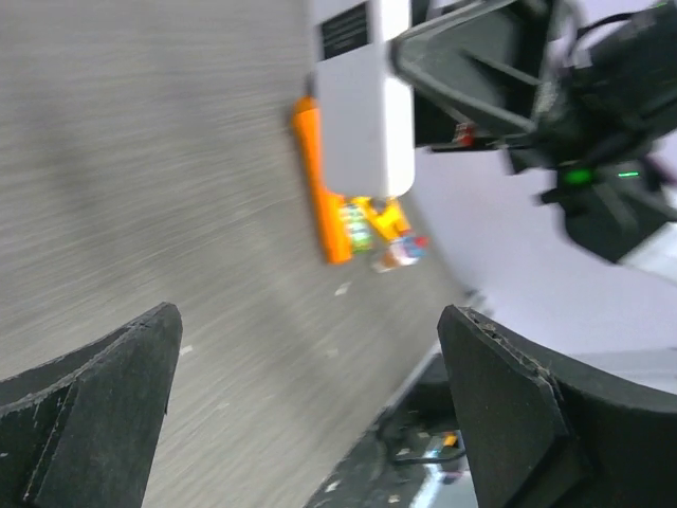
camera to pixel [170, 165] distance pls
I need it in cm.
47.0
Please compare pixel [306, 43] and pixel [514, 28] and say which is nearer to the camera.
pixel [514, 28]
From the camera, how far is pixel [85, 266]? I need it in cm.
37.4
